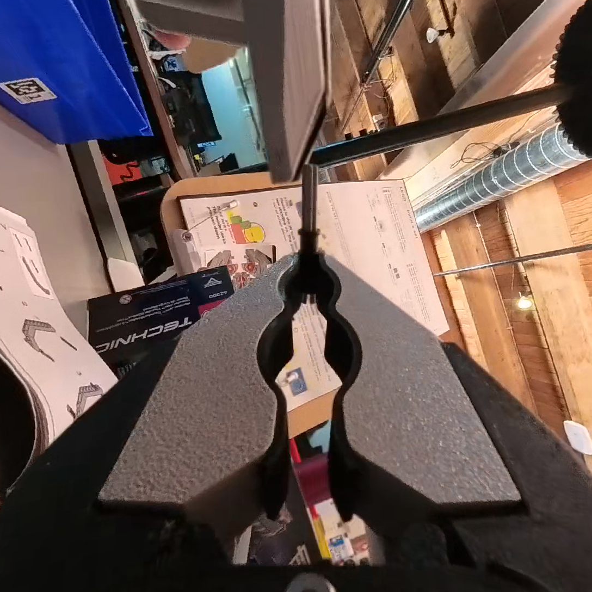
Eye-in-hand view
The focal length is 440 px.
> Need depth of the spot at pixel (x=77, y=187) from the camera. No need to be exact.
I'd say 52 cm.
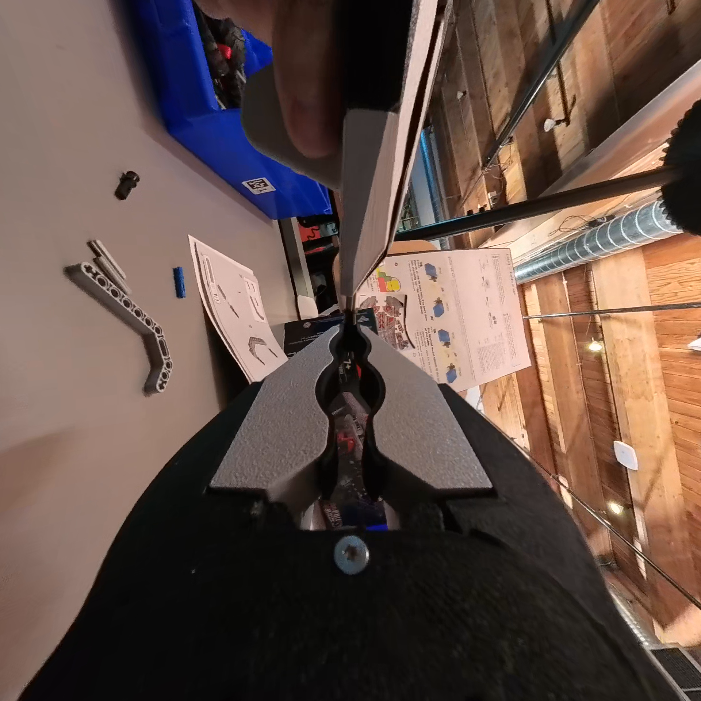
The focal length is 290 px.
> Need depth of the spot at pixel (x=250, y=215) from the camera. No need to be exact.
I'd say 41 cm.
